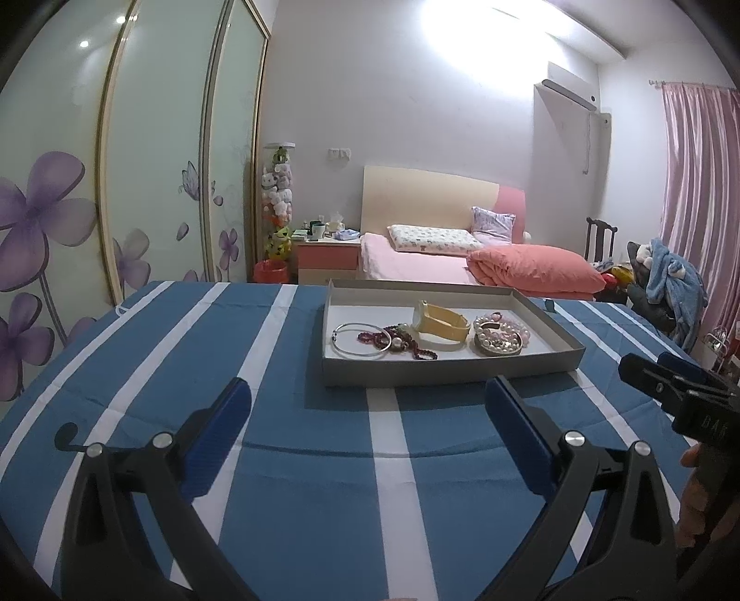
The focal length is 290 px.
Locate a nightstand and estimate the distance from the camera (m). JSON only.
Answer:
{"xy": [329, 261], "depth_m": 2.043}

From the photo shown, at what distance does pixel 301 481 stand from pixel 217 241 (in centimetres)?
166.4

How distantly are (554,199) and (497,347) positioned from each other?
2831mm

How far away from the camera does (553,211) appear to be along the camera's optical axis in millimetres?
2340

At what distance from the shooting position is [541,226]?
239.7 centimetres

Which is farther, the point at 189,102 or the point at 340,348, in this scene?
the point at 189,102

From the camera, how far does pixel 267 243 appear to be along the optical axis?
2104 millimetres

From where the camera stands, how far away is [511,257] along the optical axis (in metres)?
1.26

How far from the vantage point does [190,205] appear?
3.838 feet

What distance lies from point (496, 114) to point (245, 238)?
7.919 feet

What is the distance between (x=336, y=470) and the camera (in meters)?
0.18

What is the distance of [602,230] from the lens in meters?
1.97

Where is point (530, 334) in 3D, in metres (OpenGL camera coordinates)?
(0.246, -0.051, -0.382)

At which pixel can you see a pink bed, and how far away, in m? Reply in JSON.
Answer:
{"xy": [463, 264], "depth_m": 1.780}

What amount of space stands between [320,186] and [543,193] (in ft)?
6.92

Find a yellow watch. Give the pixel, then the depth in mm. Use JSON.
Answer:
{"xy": [440, 326], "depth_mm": 346}

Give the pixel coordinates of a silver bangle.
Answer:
(359,346)

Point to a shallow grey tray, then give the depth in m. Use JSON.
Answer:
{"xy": [444, 370], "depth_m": 0.266}

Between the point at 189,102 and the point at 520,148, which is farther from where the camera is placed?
the point at 520,148

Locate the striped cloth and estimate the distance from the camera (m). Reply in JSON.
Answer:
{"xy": [296, 486], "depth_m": 0.164}

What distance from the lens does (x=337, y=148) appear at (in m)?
2.02

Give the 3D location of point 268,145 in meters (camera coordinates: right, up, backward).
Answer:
(-0.783, 1.210, -1.870)

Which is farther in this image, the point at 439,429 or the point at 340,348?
the point at 340,348
